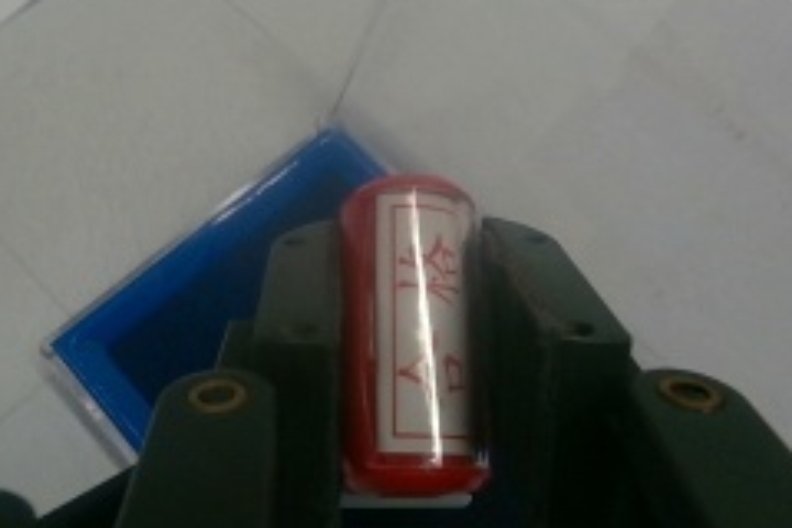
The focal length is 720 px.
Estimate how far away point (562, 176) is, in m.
0.192
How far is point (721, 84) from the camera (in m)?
0.206
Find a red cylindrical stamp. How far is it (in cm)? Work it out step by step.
Position in the image: (407, 216)
Endpoints: (411, 176), (416, 493)
Size in pixels = sqrt((416 - 411)^2 + (493 - 176)^2) = 317 px
Actual size: about 4.1 cm
Distance from the camera = focal length * actual size / size in pixels = 720 * 4.1 / 317 = 9.3 cm
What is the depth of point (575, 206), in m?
0.189
